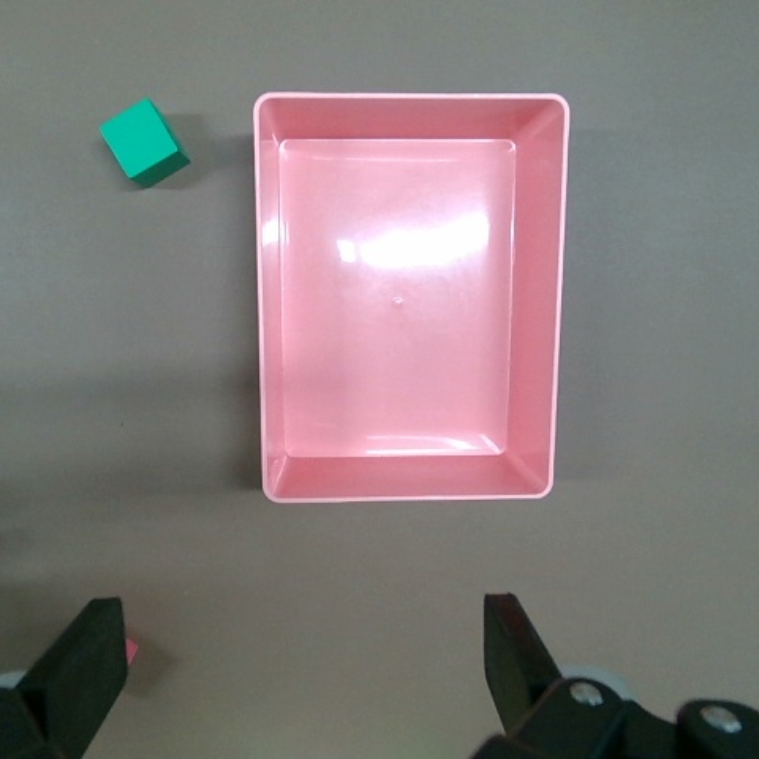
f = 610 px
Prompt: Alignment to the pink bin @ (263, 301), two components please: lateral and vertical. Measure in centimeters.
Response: Left by 5.1 cm, up by 8.6 cm

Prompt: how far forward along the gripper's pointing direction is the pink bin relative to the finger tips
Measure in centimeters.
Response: Approx. 33.5 cm

